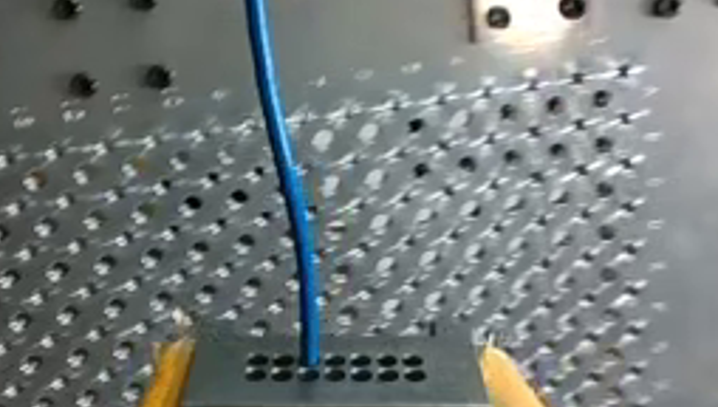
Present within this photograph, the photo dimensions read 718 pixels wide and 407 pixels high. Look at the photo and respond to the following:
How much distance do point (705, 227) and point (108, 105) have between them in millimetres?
267

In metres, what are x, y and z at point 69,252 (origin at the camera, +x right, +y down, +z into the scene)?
(-0.122, 0.021, 0.354)

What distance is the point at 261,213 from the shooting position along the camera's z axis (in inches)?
14.48

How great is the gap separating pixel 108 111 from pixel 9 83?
3.9 cm

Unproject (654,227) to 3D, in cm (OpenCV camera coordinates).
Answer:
(13.3, 1.1, 39.0)

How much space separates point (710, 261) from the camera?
1.302 feet

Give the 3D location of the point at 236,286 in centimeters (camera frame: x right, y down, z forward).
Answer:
(-5.4, 3.6, 36.8)

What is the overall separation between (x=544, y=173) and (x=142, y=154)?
172 mm

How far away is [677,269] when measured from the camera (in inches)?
15.57

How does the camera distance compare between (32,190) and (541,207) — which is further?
(541,207)

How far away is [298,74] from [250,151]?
37 millimetres

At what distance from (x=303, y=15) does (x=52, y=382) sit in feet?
0.629

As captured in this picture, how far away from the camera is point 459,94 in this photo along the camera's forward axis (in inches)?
14.33

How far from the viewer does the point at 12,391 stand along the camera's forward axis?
36.5 cm

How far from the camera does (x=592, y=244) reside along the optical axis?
1.271 ft

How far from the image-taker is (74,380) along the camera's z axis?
0.366m

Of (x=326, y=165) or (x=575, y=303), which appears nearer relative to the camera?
(x=326, y=165)

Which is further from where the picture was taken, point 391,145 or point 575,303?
point 575,303

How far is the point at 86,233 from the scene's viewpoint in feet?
1.158

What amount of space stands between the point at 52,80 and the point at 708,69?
0.274m

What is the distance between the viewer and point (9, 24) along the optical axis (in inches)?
13.07
